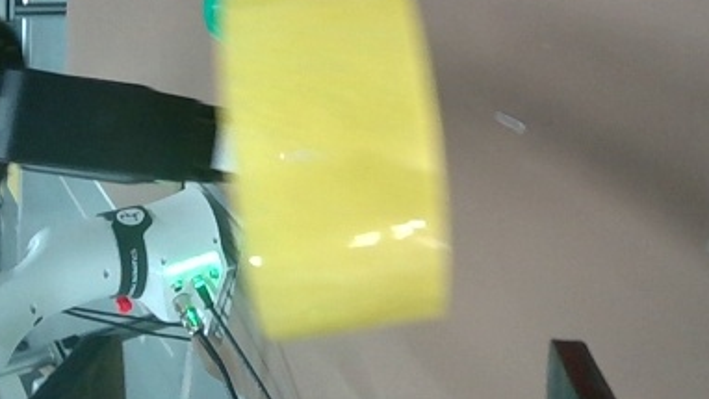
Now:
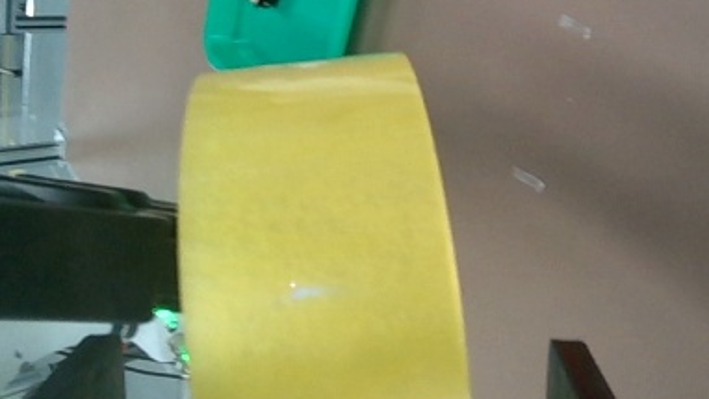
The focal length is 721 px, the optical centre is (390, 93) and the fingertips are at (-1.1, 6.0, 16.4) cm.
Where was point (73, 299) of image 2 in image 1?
[128, 159]
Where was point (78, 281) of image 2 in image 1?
[132, 145]
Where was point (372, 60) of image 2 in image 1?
out of view
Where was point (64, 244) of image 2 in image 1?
[121, 113]
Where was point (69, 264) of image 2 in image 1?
[125, 131]
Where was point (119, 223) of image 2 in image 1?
[164, 99]
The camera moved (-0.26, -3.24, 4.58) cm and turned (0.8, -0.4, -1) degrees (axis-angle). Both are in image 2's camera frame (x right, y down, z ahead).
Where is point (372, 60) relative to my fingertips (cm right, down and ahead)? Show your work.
In image 1: out of view, so can't triangulate
Estimated depth ≈ 17.1 cm
Right of the camera = (x − centre x) × depth / focal length = (372 − 390) × 17.1 / 721 = -0.4 cm
Down from the camera = (y − centre y) × depth / focal length = (60 − 93) × 17.1 / 721 = -0.8 cm
From the fingertips = (right, down, depth) − fingertips = (-0.4, -0.8, 17.1) − (-1.1, 6.0, 16.4) = (0.7, -6.8, 0.7) cm
Is that point where the fingertips would close? no
